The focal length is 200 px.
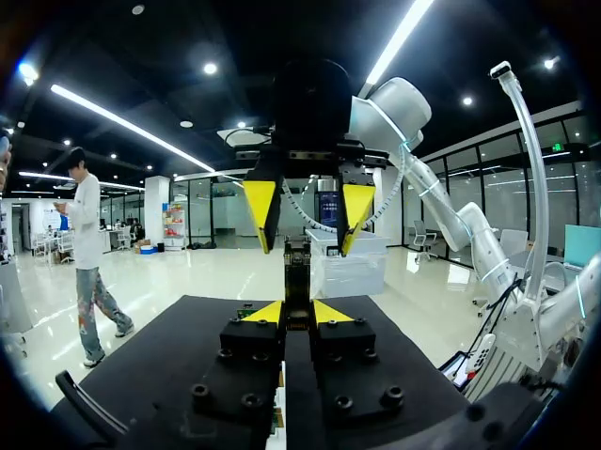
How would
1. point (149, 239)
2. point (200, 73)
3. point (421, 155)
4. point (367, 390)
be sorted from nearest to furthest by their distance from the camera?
1. point (367, 390)
2. point (200, 73)
3. point (421, 155)
4. point (149, 239)

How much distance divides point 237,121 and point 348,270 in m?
3.019

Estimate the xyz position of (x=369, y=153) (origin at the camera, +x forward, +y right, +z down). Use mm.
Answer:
(163, 62, -65)

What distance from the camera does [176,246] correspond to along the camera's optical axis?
16.686 ft

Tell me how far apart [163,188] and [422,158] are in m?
7.683

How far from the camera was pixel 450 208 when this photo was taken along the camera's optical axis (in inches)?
20.86

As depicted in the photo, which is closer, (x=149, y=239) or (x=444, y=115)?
(x=444, y=115)

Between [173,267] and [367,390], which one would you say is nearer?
[367,390]

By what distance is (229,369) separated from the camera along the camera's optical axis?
5.8cm

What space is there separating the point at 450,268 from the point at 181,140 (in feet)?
20.568

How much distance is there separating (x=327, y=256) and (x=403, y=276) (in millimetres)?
1795

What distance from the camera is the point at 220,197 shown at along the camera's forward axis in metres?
5.649

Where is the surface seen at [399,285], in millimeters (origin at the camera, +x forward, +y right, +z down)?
(2729, 1547, 941)

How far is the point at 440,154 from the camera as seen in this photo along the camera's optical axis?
361.6 cm

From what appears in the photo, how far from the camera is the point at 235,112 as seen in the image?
2.719m

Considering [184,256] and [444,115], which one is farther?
[184,256]

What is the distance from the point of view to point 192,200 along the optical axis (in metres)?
5.523

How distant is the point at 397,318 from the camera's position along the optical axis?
1.752 meters

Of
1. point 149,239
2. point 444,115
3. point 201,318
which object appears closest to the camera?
point 201,318

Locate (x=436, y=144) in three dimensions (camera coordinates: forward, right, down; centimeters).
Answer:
(353.7, 317.4, -190.8)

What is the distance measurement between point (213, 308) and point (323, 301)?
376 millimetres

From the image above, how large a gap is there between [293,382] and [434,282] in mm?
3327

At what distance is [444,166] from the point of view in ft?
11.622
